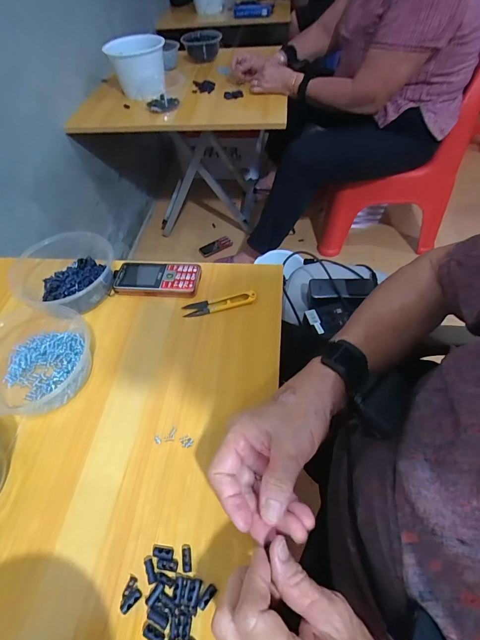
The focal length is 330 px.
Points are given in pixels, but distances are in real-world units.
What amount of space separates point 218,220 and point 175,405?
116.0 cm

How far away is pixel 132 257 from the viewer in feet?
4.686

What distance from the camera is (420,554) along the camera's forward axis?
263 millimetres

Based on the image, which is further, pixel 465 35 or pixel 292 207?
pixel 292 207

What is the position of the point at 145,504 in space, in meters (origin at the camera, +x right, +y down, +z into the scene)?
(-0.096, 0.187, 0.339)

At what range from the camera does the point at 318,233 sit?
1.323m

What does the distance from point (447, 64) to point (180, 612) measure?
3.569 feet

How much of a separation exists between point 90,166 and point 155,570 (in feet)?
3.638

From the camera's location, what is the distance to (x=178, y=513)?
0.331 meters

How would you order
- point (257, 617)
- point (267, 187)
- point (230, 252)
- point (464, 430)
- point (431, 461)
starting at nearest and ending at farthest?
point (257, 617) < point (464, 430) < point (431, 461) < point (230, 252) < point (267, 187)

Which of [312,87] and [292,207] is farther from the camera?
[292,207]

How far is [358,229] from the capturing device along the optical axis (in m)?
1.338

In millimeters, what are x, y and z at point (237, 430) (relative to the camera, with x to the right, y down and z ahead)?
(-2, 93, 282)

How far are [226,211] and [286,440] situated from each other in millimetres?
1347

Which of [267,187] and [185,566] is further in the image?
[267,187]

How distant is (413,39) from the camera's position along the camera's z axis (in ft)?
2.217

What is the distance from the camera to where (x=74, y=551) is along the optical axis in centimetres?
31.7

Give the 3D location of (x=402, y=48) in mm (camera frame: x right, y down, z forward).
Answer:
(352, -586, 722)

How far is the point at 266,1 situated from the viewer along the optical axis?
150.0cm

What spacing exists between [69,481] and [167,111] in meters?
0.953

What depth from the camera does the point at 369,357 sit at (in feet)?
1.098

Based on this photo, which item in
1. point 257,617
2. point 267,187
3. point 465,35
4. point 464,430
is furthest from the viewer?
point 267,187

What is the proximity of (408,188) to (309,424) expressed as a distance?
1041mm
